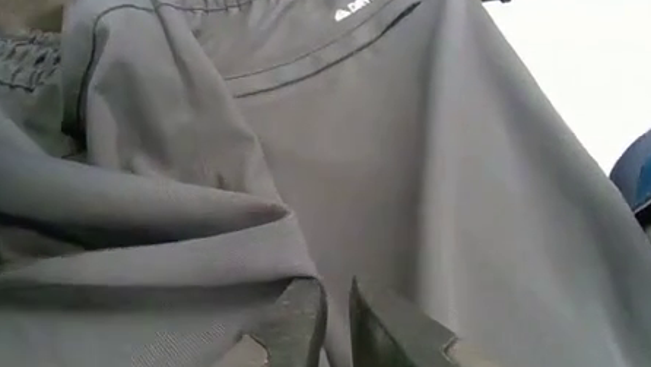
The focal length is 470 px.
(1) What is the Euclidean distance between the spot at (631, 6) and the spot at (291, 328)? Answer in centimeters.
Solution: Roughly 201.8 cm in a straight line.
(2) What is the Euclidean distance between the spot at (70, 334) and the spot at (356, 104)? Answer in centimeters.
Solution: Roughly 18.4 cm in a straight line.
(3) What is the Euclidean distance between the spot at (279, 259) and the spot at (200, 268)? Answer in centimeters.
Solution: Roughly 3.2 cm in a straight line.
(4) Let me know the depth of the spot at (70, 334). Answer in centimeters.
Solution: About 17.3 cm.
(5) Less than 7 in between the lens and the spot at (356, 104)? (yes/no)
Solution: no
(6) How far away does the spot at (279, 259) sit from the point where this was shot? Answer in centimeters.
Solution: It's about 19.2 cm away.
